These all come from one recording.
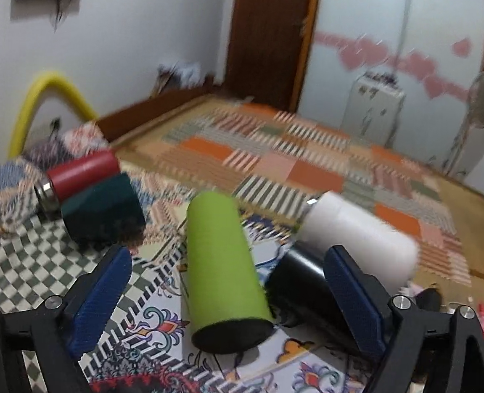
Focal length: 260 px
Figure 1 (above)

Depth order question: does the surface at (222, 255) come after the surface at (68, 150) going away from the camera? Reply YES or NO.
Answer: NO.
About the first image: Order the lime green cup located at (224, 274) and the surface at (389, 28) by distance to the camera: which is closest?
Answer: The lime green cup located at (224, 274).
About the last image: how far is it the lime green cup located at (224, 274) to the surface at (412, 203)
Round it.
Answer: 35 inches.
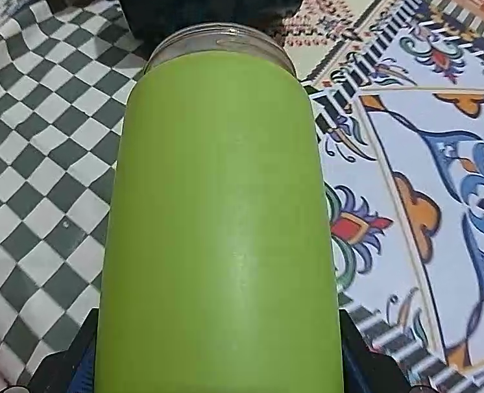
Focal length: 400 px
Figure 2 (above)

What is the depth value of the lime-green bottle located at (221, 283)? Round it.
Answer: 3 inches.
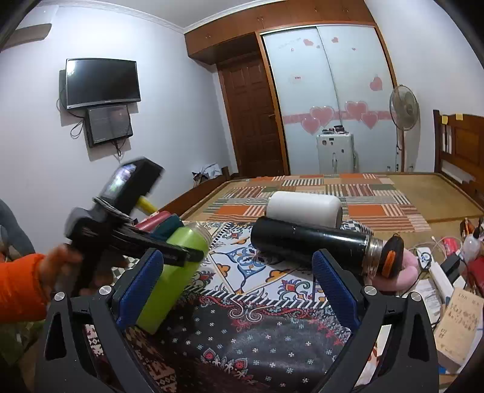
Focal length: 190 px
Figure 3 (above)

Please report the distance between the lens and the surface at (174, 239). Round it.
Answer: 9 inches.
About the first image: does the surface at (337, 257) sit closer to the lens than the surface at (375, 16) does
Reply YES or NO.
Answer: YES.
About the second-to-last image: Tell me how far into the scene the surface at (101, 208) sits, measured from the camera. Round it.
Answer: 6 inches.
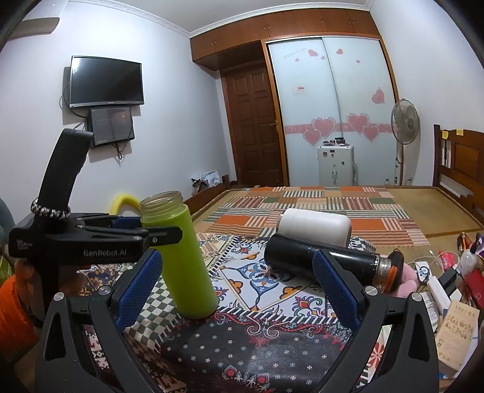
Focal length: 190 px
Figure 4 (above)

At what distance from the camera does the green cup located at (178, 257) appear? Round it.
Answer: 8 inches.
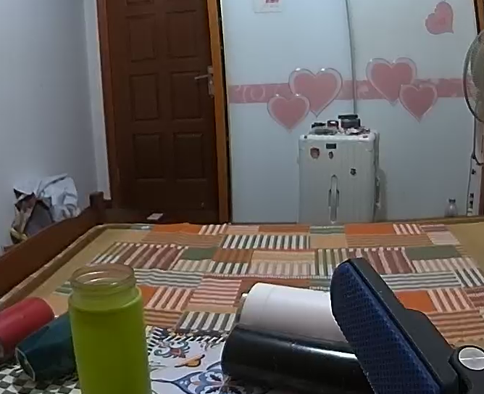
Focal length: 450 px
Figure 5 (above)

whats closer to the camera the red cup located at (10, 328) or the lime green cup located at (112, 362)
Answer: The lime green cup.
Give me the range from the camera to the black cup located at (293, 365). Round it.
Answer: 18 inches.
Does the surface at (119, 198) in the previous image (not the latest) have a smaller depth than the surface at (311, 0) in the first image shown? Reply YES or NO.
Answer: YES.
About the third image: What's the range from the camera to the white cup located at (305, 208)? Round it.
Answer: 12 inches.
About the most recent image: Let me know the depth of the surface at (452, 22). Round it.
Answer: 85 inches.
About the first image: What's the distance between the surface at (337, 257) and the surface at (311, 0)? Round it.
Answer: 84 inches.
